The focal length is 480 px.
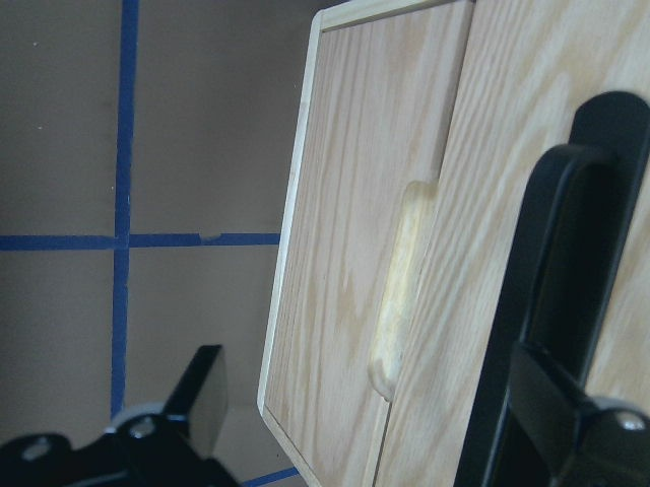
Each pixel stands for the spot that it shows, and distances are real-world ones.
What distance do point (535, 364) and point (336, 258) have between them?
200mm

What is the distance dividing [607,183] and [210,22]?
275 millimetres

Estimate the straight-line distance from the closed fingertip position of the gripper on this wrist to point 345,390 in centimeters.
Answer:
15.1

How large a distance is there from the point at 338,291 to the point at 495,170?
0.14 meters

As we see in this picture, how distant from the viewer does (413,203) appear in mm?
255

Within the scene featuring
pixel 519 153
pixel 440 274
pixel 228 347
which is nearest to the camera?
pixel 519 153

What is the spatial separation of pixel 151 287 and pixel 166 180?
81mm

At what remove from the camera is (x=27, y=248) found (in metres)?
0.31

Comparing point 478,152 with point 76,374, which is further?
point 76,374

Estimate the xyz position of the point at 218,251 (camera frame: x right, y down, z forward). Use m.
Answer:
(-0.090, 0.007, 0.374)

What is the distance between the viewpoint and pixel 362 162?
29.7 cm

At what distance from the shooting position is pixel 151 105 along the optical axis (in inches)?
12.67

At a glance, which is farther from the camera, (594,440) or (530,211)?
(530,211)

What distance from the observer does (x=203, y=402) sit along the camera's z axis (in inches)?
4.75

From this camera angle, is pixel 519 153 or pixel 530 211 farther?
pixel 519 153

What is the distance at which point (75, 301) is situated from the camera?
0.33m

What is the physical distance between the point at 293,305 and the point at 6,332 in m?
0.19

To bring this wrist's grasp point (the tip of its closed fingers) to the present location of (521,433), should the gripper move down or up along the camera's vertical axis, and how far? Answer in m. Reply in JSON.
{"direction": "down", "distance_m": 0.032}

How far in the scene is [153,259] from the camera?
35.0 centimetres

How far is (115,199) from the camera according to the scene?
326mm

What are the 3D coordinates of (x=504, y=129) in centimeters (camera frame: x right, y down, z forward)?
(7.3, -4.8, 20.3)

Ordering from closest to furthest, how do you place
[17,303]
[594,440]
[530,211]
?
[594,440]
[530,211]
[17,303]

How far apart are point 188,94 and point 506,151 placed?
0.744 feet

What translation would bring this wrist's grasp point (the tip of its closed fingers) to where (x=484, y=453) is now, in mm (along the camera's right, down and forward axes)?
(44, 39, 16)

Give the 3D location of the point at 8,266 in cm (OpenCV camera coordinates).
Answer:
(-20.9, 1.6, 30.5)

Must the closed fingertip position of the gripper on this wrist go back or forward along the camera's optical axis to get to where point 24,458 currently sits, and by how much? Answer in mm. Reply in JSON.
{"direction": "back", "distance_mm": 69}

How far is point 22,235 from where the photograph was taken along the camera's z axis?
0.30 meters
